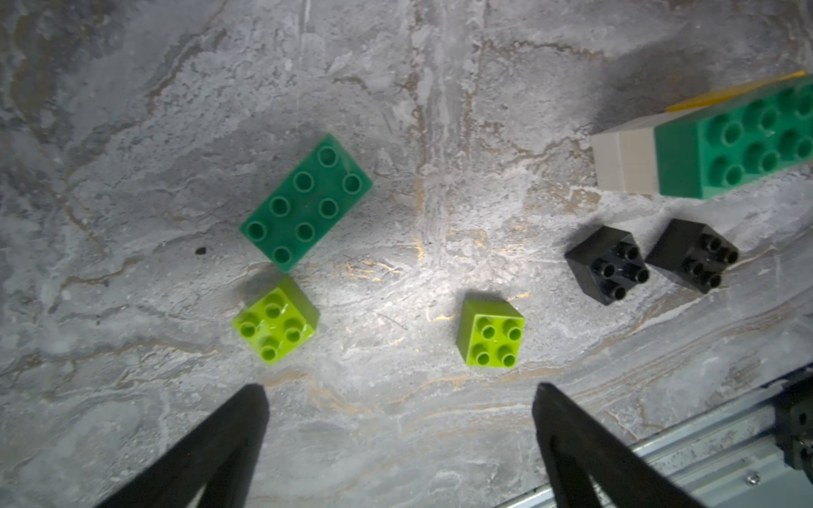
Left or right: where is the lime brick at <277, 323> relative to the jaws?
Left
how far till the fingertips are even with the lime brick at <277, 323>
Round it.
5 cm
